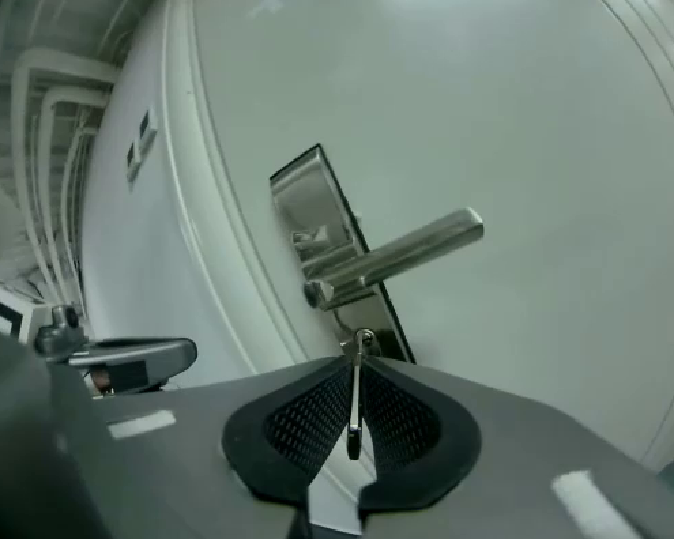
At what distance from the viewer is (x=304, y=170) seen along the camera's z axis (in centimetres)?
17.9

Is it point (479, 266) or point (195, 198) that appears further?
point (195, 198)

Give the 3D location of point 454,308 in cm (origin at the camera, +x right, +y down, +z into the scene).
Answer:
(10.1, 3.5, 16.0)

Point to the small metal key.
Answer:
[358,389]

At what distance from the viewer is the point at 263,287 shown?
0.25m

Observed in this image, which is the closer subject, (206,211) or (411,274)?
(411,274)

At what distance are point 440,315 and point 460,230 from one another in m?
0.10

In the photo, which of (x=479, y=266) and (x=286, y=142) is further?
(x=286, y=142)

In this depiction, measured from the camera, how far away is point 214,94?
0.22m

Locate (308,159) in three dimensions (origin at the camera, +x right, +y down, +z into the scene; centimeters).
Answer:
(-2.8, -10.1, 17.6)

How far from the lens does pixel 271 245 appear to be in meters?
0.22

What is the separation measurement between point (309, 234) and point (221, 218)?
0.14m

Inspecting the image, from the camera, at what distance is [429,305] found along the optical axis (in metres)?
0.17

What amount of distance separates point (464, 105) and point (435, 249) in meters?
0.13

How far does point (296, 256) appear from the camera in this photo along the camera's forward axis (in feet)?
0.70

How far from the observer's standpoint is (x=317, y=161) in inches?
6.75

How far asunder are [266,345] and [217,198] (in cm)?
20.0

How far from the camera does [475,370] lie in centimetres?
16.2
